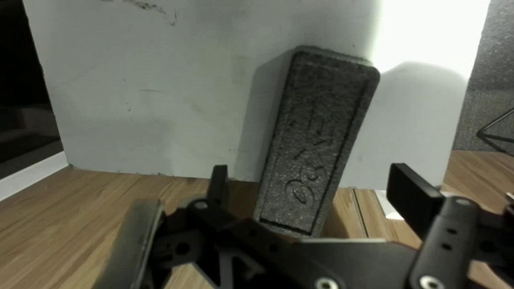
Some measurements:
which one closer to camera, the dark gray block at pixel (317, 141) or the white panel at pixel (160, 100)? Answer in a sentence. In this photo, of the dark gray block at pixel (317, 141) and the white panel at pixel (160, 100), the one closer to the camera is the dark gray block.
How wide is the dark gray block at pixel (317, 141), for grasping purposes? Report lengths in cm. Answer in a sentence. The span of the dark gray block at pixel (317, 141) from edge to edge is 4.9cm.
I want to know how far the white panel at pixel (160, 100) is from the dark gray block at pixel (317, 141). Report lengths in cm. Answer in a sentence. From the white panel at pixel (160, 100) to the dark gray block at pixel (317, 141) it is 12.0cm.
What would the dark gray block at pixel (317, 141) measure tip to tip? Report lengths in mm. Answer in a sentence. The overall length of the dark gray block at pixel (317, 141) works out to 124mm.
